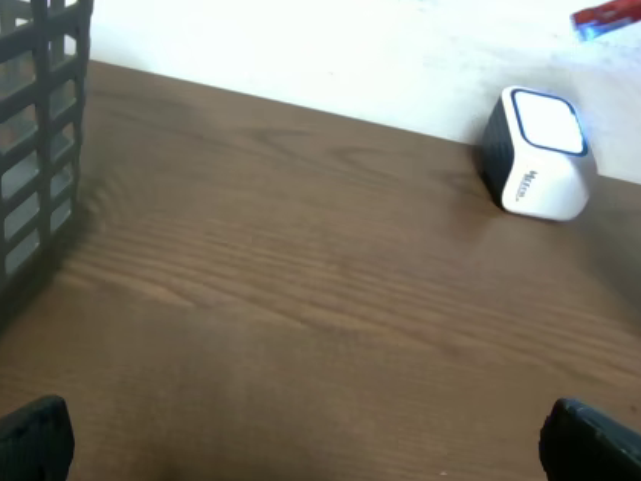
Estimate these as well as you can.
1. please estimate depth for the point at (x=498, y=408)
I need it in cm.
29.7
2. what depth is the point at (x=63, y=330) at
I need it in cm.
27.0
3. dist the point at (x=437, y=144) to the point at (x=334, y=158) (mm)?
152
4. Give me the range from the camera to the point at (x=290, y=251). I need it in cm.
37.1
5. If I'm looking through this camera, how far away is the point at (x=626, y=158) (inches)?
24.3
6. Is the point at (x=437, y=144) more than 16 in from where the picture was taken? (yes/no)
Yes.
